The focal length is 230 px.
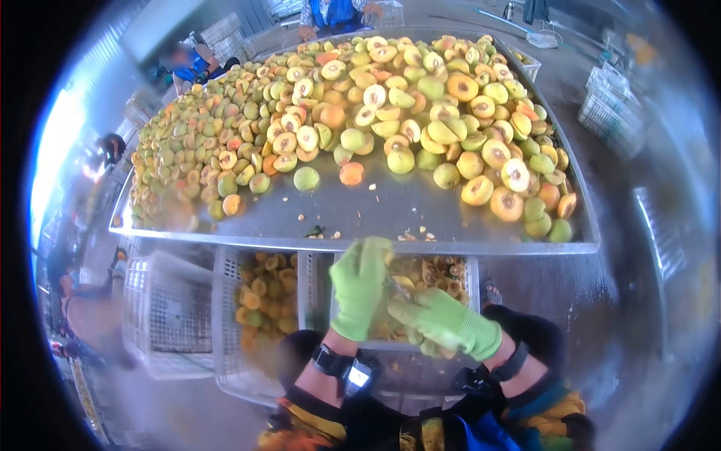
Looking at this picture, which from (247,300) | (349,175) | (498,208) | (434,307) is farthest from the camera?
(247,300)

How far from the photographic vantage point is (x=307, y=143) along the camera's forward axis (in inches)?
20.21

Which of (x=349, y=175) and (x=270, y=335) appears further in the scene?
(x=270, y=335)

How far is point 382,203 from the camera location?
0.482 meters

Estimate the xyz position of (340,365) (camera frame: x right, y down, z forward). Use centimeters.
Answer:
(-5.4, 17.1, 25.9)

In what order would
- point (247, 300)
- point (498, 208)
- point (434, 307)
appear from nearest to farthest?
point (434, 307), point (498, 208), point (247, 300)

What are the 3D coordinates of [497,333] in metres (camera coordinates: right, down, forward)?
(0.136, 0.119, 0.230)

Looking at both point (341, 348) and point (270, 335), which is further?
point (270, 335)

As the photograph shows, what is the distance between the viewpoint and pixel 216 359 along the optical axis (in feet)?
1.659

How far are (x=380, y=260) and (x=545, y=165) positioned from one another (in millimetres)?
439

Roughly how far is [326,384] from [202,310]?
0.863 m

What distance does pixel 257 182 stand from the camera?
1.684 feet

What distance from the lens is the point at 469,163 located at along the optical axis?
1.427ft

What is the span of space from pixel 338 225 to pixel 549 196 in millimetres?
466

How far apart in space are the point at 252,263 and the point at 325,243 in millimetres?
501

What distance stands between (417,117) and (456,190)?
205 millimetres

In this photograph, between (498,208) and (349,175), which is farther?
(349,175)

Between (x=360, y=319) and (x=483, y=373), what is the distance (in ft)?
0.591

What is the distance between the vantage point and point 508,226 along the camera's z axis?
1.425 ft

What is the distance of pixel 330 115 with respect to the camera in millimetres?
505

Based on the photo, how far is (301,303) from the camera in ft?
1.812

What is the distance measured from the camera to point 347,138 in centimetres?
48.7

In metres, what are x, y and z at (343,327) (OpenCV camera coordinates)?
(-0.049, 0.118, 0.270)
